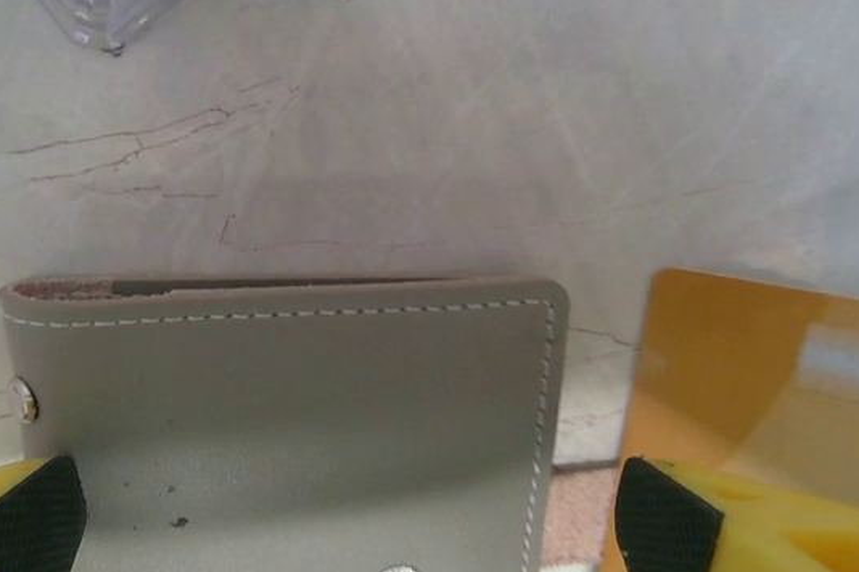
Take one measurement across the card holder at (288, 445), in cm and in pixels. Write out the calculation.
True span ≈ 8.1 cm
Edges: (26, 457), (550, 457)
Apparent span = 550 − 26 = 524 px
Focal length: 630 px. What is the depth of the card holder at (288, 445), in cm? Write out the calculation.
Distance from the camera = focal length × true span / apparent span = 630 × 8.1 / 524 = 9.7 cm
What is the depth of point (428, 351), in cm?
9.3
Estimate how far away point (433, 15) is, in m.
0.088
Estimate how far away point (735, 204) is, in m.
0.103
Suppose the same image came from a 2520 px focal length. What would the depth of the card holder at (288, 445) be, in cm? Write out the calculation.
Distance from the camera = focal length × true span / apparent span = 2520 × 8.1 / 524 = 39.0 cm
